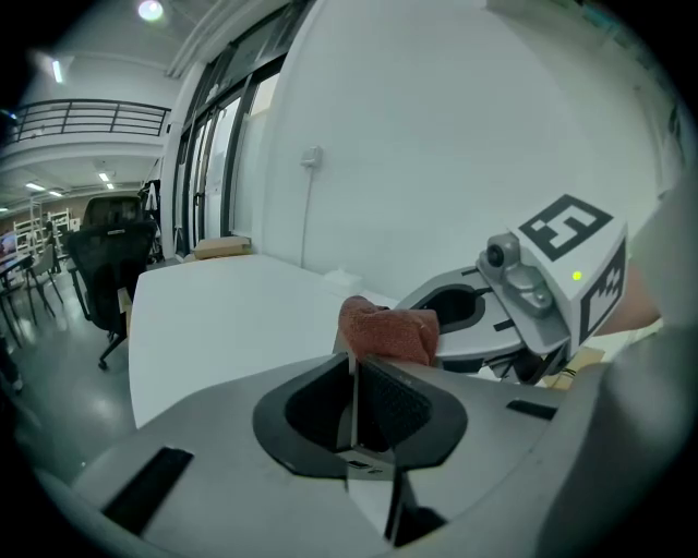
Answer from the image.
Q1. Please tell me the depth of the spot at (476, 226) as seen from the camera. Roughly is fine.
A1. 44 centimetres

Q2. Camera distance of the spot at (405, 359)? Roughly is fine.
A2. 9 centimetres

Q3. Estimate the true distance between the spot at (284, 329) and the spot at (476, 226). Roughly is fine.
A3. 60 centimetres

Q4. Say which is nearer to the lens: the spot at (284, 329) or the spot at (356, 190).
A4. the spot at (284, 329)

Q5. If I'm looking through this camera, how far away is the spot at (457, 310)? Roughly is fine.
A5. 13 centimetres

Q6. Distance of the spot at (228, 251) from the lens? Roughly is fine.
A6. 75 centimetres

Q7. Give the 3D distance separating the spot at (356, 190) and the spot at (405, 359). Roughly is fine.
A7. 63 centimetres

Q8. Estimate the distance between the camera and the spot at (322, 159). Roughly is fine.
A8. 62 centimetres

